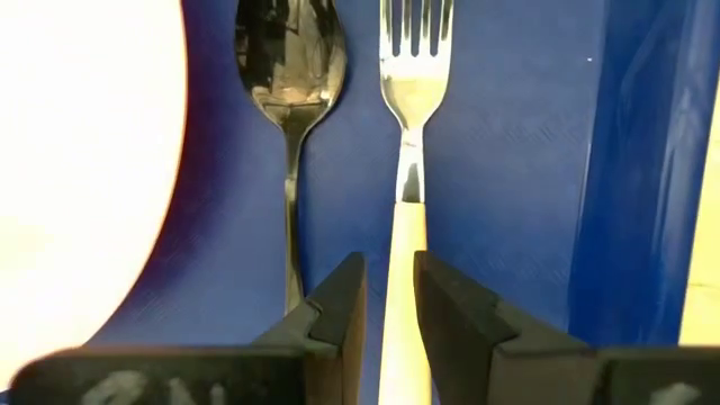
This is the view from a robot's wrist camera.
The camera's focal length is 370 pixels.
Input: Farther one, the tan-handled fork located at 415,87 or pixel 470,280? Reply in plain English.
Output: That would be the tan-handled fork located at 415,87.
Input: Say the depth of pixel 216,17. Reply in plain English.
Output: Close to 13.2 centimetres.
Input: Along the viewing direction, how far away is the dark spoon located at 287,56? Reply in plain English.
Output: Depth: 12.1 centimetres.
